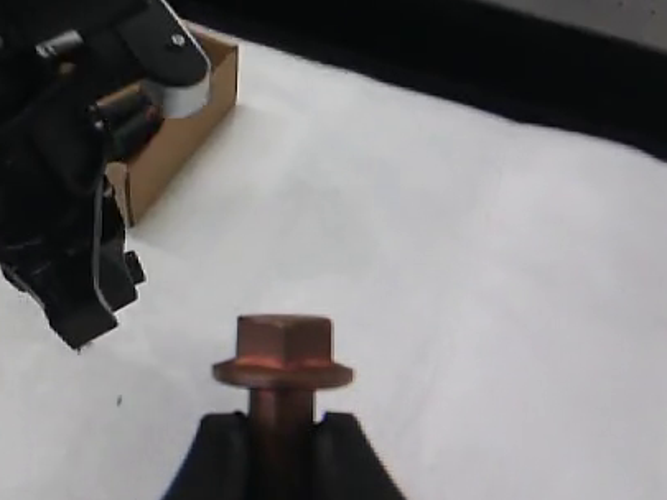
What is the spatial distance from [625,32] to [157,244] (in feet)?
1.321

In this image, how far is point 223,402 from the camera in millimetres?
447

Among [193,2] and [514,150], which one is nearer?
[514,150]

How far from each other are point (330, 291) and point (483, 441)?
126mm

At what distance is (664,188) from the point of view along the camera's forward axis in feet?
1.981

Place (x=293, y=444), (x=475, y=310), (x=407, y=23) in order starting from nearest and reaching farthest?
(x=293, y=444), (x=475, y=310), (x=407, y=23)

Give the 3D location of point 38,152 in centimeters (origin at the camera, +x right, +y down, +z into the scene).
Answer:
(-10.5, -3.5, 27.9)

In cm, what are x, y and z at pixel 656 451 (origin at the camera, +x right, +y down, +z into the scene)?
(17.7, 11.1, 46.5)

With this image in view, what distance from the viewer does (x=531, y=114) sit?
67.7 cm

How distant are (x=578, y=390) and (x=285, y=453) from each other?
41.1 cm

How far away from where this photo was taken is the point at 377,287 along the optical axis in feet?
1.682

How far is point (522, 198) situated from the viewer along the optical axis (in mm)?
579

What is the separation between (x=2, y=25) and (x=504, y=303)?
1.174 ft

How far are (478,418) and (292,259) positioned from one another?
0.150 m

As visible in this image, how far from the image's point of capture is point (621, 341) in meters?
0.510

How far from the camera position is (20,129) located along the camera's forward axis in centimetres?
27.0

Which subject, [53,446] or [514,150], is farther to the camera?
[514,150]

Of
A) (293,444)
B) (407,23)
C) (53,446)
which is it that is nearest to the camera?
(293,444)

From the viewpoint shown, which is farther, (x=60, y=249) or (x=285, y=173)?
(x=285, y=173)

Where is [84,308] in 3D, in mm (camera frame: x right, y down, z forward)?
(-101, 24, 321)

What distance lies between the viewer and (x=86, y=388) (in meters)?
0.441

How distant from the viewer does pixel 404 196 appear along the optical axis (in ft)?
1.855
